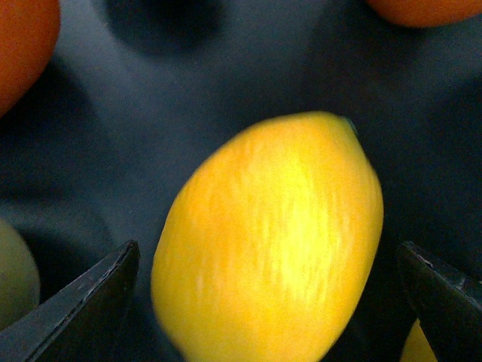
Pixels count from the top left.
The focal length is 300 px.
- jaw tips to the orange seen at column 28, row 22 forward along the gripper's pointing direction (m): 0.037
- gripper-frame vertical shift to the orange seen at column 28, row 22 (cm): up 6.7
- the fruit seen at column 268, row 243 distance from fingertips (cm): 3.0
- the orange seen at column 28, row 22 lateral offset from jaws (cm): left 7.9
